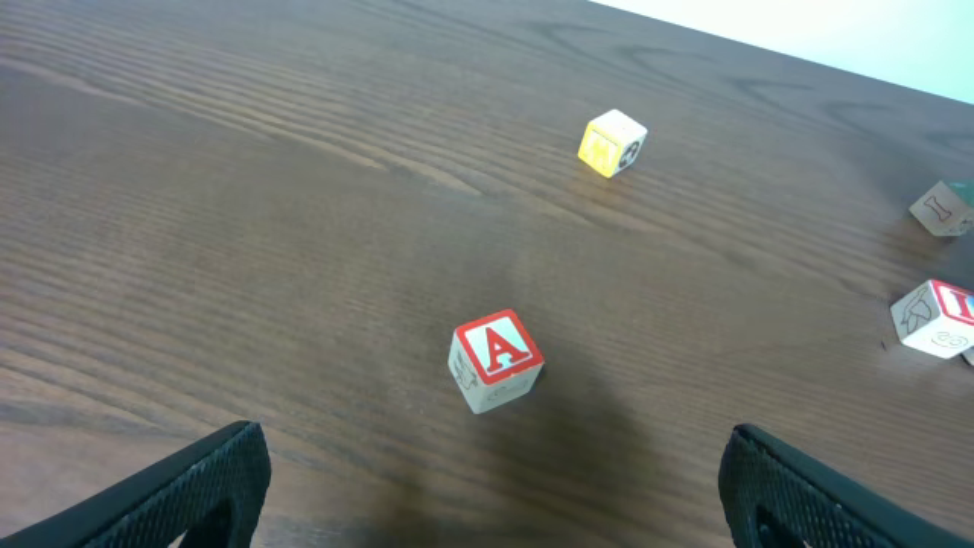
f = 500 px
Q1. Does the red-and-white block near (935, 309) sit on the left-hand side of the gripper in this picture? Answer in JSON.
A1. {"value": false}

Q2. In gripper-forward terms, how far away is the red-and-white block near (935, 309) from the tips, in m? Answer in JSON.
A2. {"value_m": 0.170}

